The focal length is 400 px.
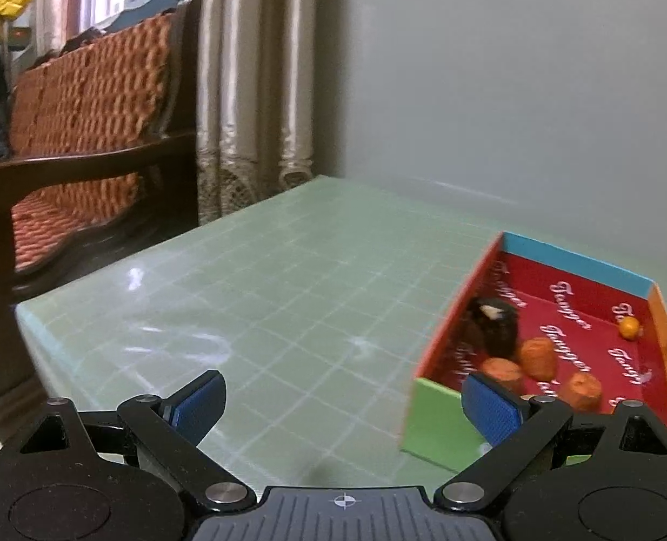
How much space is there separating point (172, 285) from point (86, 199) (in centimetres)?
75.9

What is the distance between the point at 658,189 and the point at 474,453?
1.655 ft

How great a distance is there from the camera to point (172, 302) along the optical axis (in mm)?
323

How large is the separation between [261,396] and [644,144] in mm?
569

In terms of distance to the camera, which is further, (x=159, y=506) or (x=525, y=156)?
(x=525, y=156)

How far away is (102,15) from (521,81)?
1.808 meters

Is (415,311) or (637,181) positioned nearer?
(415,311)

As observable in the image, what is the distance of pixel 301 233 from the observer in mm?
463

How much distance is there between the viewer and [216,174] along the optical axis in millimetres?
678

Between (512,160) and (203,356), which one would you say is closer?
(203,356)

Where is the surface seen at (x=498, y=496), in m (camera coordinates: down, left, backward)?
(0.039, -0.028, -0.058)

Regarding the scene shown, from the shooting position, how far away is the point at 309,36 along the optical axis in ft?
1.976

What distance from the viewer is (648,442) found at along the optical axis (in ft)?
0.218

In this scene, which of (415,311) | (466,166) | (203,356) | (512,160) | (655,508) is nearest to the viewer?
(655,508)

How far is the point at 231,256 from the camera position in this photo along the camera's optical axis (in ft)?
1.313

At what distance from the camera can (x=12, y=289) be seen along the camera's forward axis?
19.89 inches

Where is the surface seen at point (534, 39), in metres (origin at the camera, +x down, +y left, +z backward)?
(-0.335, -0.286, -0.460)

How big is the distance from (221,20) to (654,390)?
2.463 feet

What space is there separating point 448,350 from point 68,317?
0.995 feet

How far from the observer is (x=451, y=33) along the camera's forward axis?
52.6 cm

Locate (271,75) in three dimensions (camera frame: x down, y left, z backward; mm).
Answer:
(-339, 110, -640)

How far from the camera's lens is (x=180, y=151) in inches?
27.71

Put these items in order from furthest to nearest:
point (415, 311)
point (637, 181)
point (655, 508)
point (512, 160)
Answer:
point (512, 160), point (637, 181), point (415, 311), point (655, 508)
